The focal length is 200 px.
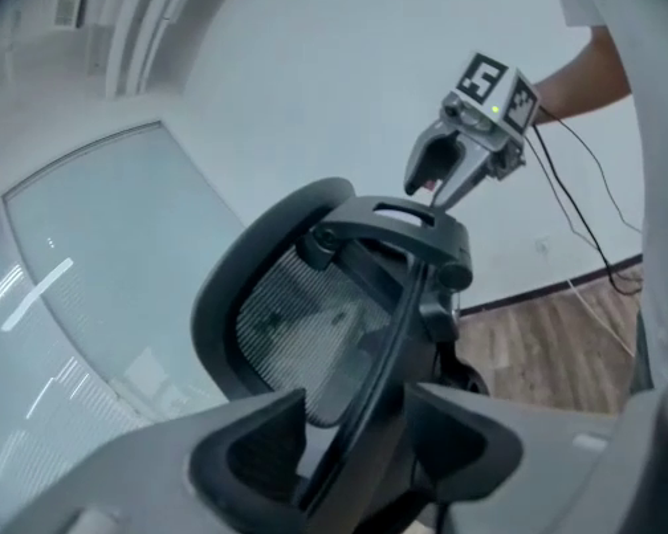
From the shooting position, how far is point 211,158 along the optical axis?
1.387m

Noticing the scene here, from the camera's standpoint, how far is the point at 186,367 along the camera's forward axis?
897mm

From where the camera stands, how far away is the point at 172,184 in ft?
3.893

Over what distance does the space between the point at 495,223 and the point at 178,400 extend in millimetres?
2039

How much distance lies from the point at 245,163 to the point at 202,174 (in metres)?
0.376

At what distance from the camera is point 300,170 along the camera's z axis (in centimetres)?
129.0

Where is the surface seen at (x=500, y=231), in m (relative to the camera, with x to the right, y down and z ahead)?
(0.982, -0.241, 0.975)

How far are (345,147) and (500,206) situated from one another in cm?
93.9

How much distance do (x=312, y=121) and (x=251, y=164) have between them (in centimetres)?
54.6

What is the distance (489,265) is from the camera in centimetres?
112.1

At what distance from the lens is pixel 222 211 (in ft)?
4.593

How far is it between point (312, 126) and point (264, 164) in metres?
0.437

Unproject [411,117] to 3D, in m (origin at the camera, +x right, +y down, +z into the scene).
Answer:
(0.379, -0.780, 0.872)

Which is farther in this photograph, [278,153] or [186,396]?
[278,153]

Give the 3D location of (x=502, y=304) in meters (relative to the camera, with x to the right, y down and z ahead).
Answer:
(1.298, 0.256, 1.224)

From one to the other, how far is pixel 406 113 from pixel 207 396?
1874 mm

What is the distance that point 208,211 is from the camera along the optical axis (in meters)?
1.331

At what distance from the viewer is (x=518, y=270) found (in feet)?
3.457

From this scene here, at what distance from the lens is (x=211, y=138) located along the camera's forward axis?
4.241ft
